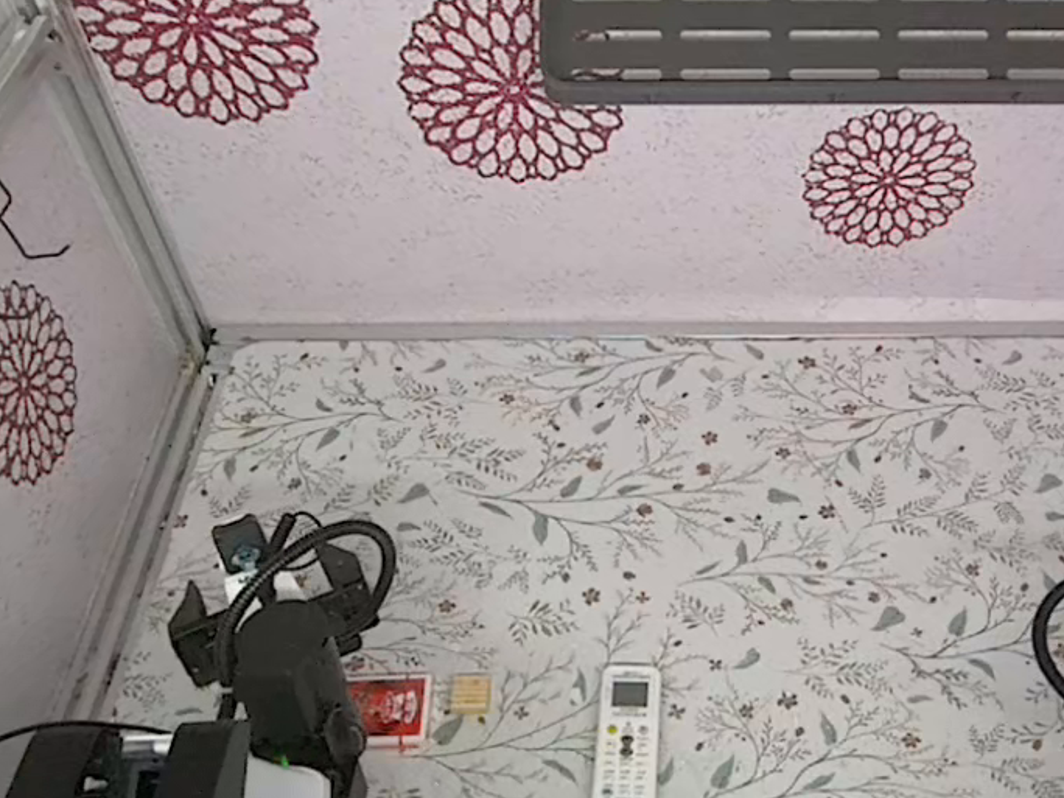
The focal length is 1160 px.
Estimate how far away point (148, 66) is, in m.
1.04
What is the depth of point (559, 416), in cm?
116.6
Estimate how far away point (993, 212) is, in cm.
117.8
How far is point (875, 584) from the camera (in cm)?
104.0
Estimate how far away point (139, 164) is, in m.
1.10
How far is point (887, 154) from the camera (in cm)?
112.9
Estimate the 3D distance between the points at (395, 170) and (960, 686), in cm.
71.3
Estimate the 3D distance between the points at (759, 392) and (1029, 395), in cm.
27.4
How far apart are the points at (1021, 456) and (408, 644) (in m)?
0.60
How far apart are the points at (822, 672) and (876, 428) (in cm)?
27.9
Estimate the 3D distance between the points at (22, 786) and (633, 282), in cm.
84.2
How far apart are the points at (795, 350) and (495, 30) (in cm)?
44.0
